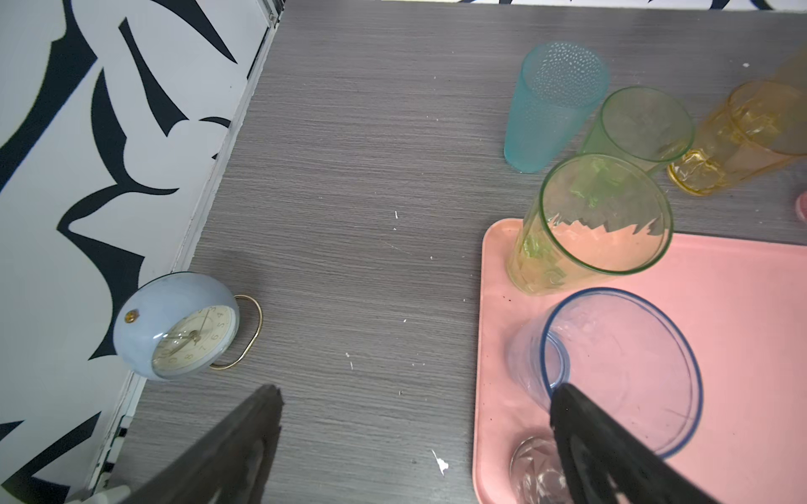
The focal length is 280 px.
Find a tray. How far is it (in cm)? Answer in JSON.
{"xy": [729, 287], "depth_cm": 30.0}
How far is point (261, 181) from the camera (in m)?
0.376
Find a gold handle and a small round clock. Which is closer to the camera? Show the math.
Gold handle: pixel (231, 364), depth ~ 30.1 cm
Small round clock: pixel (175, 329), depth ~ 23.6 cm
Depths: 23.6 < 30.1
Answer: small round clock
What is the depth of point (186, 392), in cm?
29.7
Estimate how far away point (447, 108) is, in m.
0.400
